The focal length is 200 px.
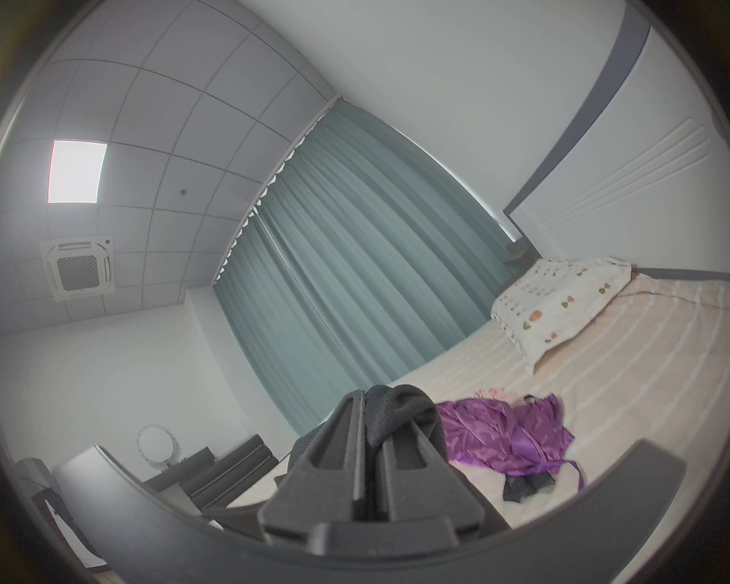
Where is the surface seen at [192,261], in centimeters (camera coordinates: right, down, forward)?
(-236.3, -43.3, 216.7)

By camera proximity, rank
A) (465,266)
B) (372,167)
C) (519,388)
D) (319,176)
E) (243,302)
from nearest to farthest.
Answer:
(519,388) → (465,266) → (372,167) → (319,176) → (243,302)

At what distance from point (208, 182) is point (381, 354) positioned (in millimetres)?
2445

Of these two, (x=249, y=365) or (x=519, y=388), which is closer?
(x=519, y=388)

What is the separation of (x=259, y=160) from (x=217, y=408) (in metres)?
3.174

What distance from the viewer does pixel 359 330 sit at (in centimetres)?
177.1

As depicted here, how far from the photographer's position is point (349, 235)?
1717mm

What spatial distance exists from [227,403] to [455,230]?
11.141 ft

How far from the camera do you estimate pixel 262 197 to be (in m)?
2.157

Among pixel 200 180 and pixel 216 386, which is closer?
pixel 200 180

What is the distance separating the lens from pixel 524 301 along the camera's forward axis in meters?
0.650

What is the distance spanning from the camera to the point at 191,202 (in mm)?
1555

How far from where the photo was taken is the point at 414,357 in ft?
5.206

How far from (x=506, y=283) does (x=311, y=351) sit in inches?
74.82

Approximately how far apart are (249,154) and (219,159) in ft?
1.070

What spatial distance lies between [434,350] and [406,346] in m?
0.239

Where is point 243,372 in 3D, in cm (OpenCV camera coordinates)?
(-171.7, 114.3, 242.6)

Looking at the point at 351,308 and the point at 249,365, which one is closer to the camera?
the point at 351,308

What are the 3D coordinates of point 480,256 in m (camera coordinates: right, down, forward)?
(0.855, -0.262, 1.315)

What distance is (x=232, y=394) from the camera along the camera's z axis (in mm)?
2137

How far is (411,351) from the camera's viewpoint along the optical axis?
1.598m

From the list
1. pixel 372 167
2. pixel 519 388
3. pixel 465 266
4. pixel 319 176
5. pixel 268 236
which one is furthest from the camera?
pixel 268 236

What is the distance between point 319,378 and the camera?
6.674ft
